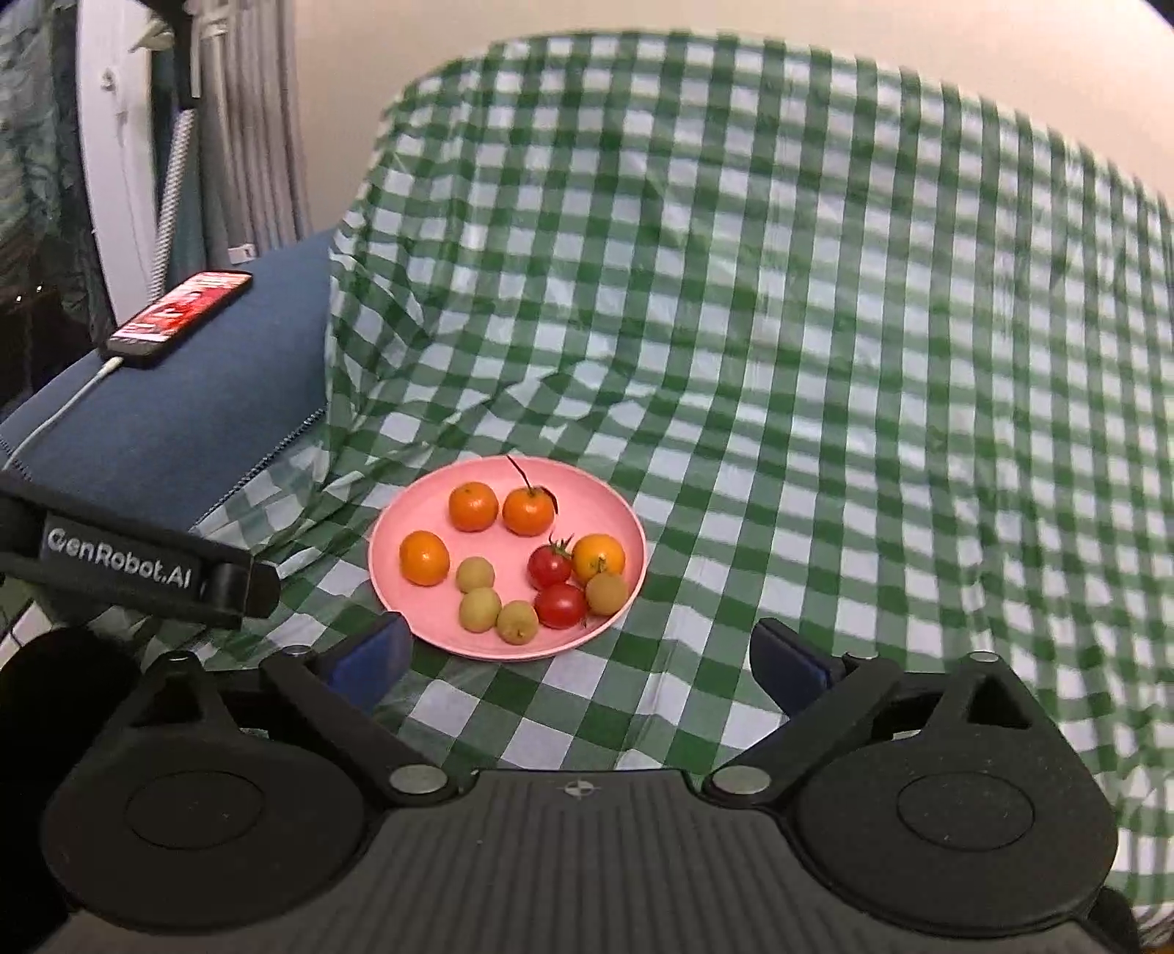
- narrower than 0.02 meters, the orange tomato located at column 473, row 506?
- no
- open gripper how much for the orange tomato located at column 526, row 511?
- The orange tomato located at column 526, row 511 is approximately 0.04 meters in width.
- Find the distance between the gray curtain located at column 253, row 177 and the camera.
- From the look of it, the gray curtain located at column 253, row 177 is 0.75 meters from the camera.
